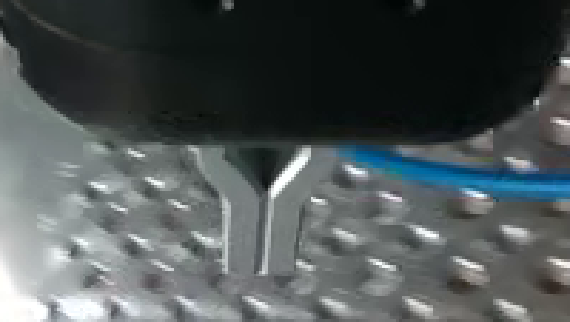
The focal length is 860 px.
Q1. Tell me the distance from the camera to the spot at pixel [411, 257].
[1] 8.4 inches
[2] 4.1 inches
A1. 1

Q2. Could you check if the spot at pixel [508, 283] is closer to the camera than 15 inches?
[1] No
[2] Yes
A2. 2

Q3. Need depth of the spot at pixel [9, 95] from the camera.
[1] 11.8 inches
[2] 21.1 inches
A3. 1

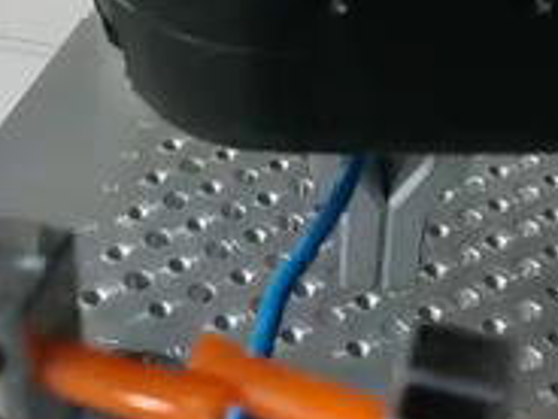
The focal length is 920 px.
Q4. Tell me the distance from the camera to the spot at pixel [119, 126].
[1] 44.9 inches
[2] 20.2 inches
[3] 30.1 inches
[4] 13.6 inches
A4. 4

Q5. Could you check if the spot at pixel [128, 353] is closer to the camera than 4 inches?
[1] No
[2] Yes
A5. 1

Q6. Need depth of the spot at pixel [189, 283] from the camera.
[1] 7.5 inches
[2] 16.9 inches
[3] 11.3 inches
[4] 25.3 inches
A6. 3

